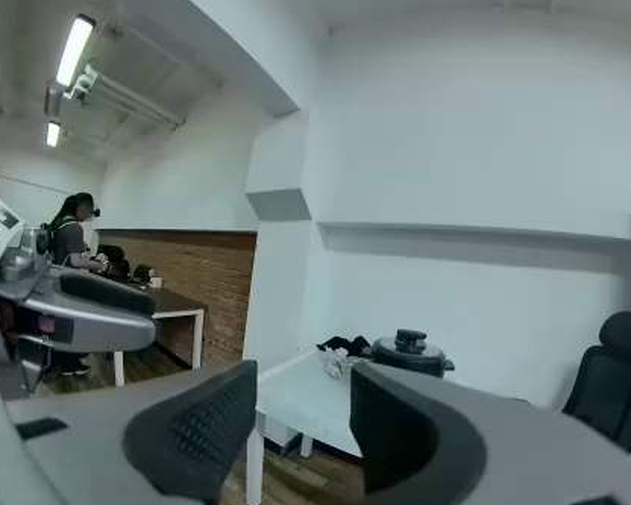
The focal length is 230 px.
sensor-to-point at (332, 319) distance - 1313 mm
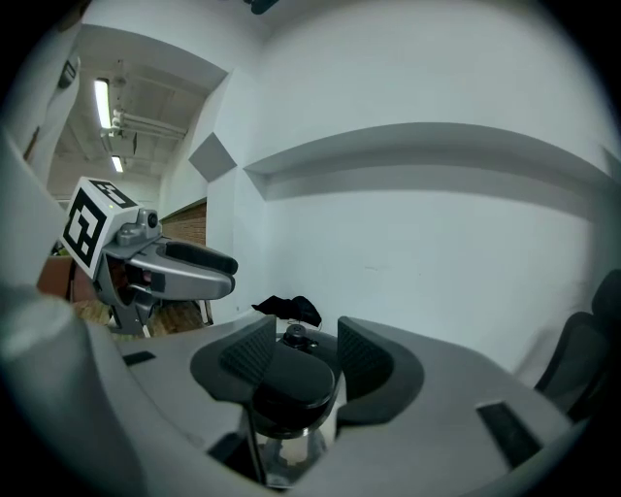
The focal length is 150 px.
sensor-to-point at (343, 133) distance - 378 mm
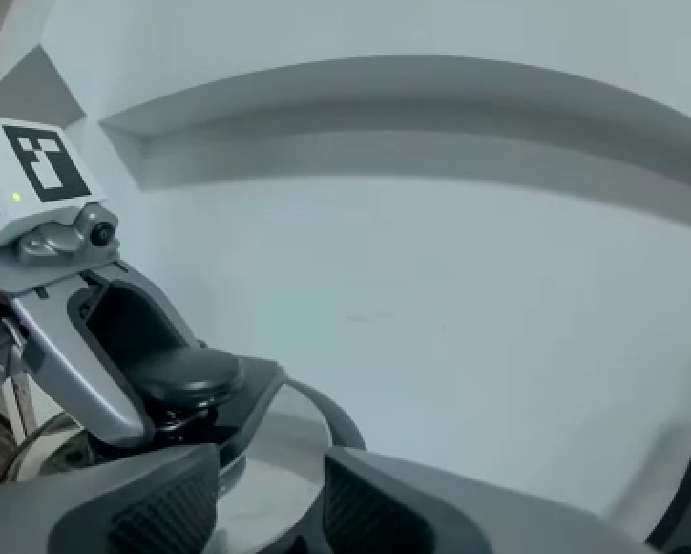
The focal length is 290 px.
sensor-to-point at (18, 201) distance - 79 mm
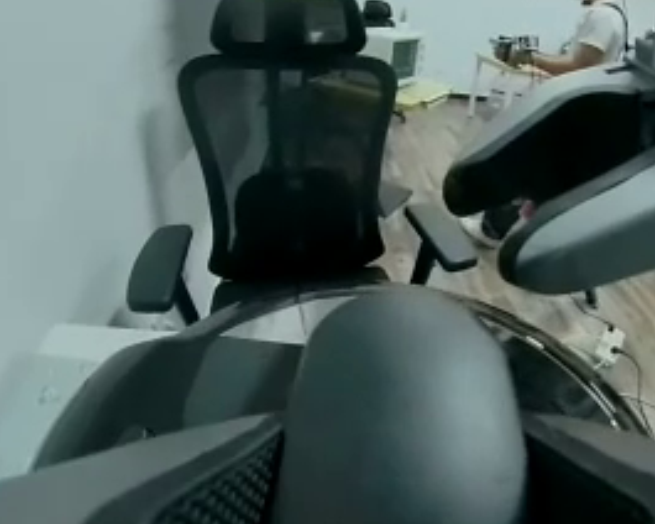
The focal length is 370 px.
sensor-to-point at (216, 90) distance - 810 mm
